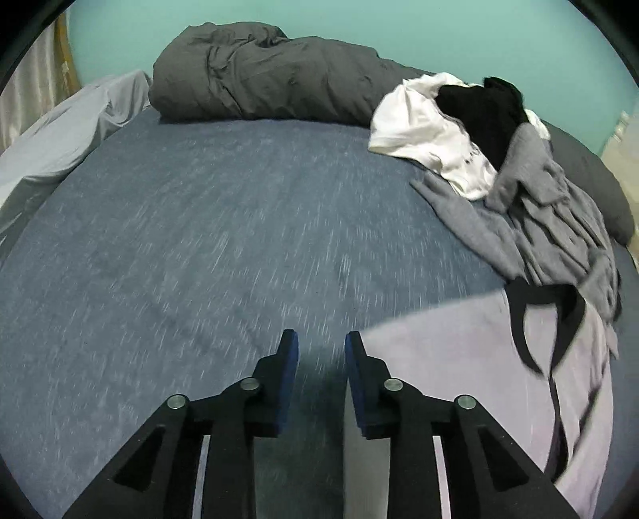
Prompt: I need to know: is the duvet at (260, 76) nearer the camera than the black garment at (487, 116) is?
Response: no

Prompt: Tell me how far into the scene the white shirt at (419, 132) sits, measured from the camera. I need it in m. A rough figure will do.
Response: Roughly 0.37 metres.

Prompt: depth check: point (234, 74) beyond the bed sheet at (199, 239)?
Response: yes

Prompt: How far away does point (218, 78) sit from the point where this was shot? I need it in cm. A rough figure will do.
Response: The camera is 36 centimetres from point (218, 78).

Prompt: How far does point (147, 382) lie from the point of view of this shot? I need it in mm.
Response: 170 millimetres.

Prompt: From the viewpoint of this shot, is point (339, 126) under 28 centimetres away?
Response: no

